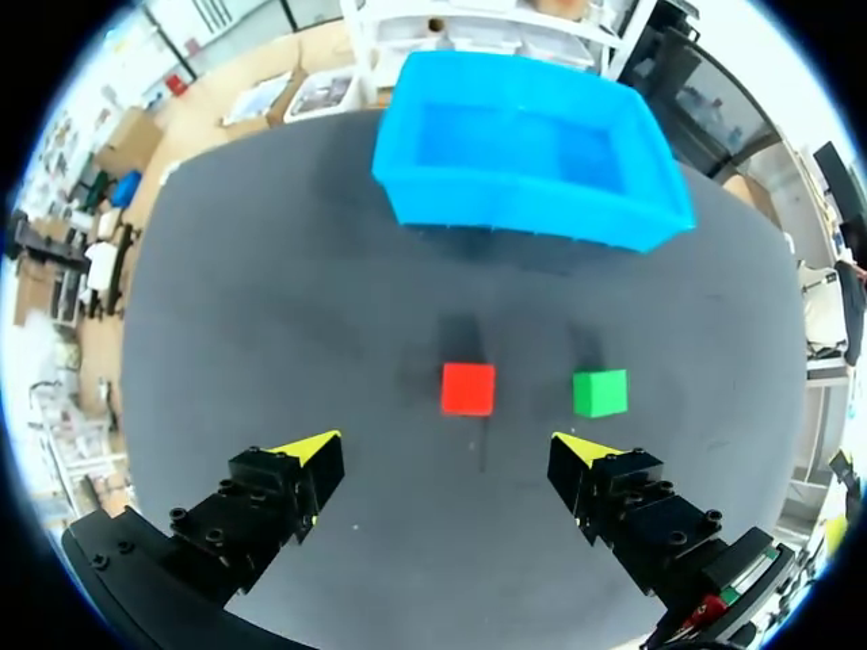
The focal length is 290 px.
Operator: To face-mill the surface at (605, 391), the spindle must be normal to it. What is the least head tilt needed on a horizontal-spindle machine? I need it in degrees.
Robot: 88°
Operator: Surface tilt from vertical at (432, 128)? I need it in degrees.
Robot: 86°
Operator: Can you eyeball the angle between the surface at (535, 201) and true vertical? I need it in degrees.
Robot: 7°
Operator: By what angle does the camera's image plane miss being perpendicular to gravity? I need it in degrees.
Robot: 8°
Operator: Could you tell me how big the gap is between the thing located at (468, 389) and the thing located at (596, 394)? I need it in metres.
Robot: 0.065 m
